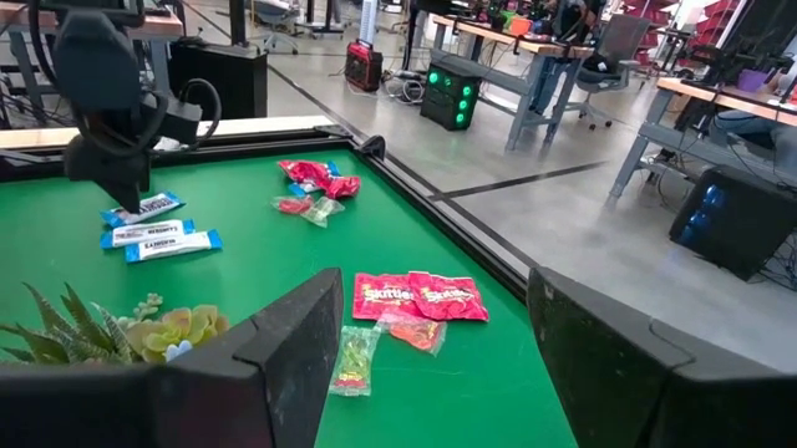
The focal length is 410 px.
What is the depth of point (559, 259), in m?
2.097
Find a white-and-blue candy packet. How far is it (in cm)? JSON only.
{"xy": [197, 242], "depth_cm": 47.4}
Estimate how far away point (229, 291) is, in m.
0.424
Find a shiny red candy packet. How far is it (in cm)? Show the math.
Position in the image: (446, 296)
Edges: (413, 295), (480, 297)
Apparent size = √((480 - 413)² + (297 - 295)²) = 67 px
Real size ≈ 7.9 cm
Depth = focal length × real size / apparent size = 410 × 7.9 / 67 = 48.3 cm
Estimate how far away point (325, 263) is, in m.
0.488
